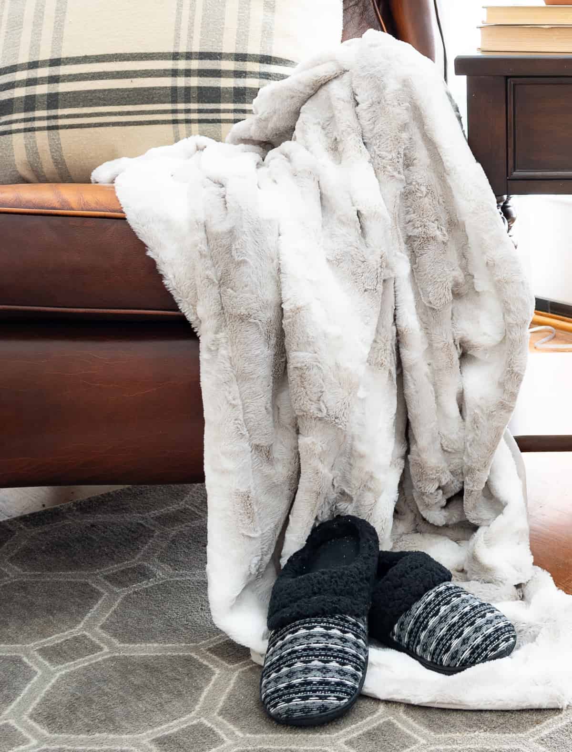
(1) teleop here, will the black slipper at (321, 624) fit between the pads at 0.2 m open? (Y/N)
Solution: Y.
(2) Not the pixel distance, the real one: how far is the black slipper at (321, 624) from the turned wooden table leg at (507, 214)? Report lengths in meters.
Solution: Roughly 0.68 m.
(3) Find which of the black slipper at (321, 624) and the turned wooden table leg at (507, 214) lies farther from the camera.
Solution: The turned wooden table leg, I'd say.
